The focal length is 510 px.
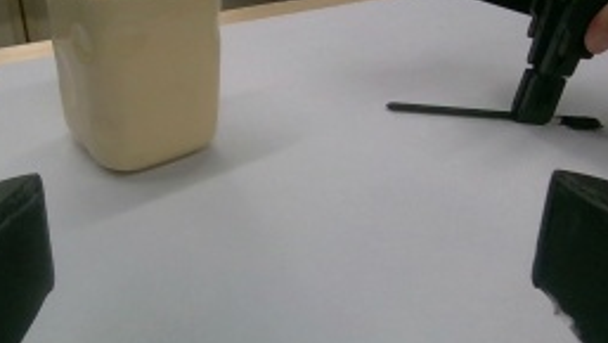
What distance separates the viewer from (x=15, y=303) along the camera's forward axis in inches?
3.04

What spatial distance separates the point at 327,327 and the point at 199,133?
14.9cm

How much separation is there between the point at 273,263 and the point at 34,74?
0.936 feet

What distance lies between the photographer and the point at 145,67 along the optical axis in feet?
0.87

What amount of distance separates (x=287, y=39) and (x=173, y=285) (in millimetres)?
348

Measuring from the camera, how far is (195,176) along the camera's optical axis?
30.8 cm

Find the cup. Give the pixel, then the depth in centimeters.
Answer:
(136, 57), 25.9 centimeters

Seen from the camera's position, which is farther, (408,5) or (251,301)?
(408,5)

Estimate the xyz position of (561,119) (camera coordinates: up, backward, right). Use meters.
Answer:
(0.040, -0.417, 0.195)

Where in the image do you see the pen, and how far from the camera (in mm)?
[450,112], 415 mm

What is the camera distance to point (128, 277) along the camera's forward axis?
0.23 meters

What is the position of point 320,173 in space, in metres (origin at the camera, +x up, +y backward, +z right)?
(-0.001, -0.327, 0.009)

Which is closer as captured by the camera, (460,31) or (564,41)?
(564,41)

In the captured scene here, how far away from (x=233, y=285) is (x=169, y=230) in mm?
50

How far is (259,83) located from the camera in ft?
1.40

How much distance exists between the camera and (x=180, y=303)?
0.23 metres

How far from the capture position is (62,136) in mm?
328

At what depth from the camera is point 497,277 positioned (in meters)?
0.27

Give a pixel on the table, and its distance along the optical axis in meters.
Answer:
(308,266), 0.256 meters

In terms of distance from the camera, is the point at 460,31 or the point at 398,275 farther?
the point at 460,31
